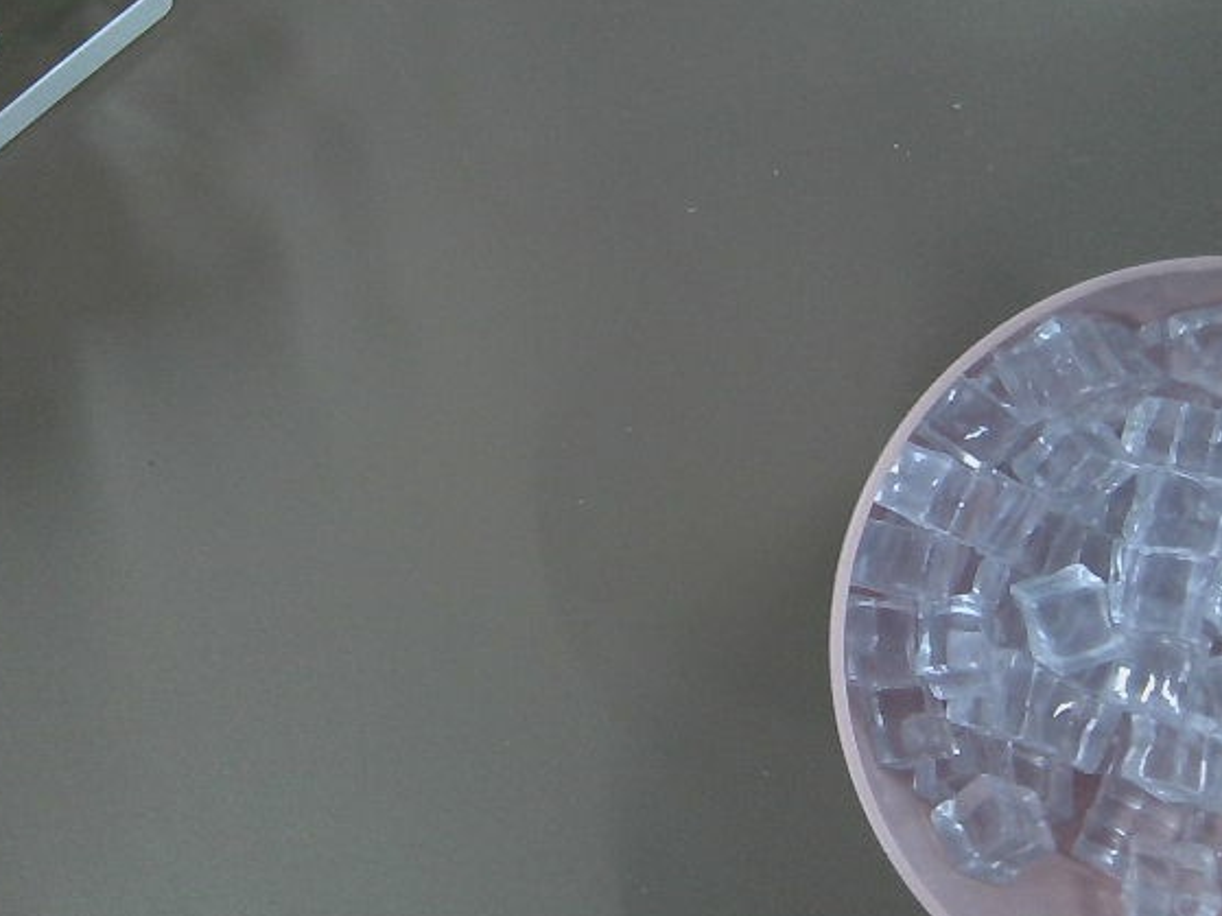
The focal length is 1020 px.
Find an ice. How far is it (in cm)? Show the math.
Location: (993, 827)
Endpoints: (965, 789), (1021, 869)
Size in the image = √((1021 − 965)² + (869 − 789)²) = 98 px
Physical size ≈ 2.9 cm
Distance from the camera = focal length × physical size ÷ size in the image = 1020 × 2.9 ÷ 98 = 30.2 cm
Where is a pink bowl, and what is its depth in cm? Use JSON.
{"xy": [1061, 897], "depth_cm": 29.4}
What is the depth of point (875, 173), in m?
0.36
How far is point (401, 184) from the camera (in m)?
0.36
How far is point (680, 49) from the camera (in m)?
0.36
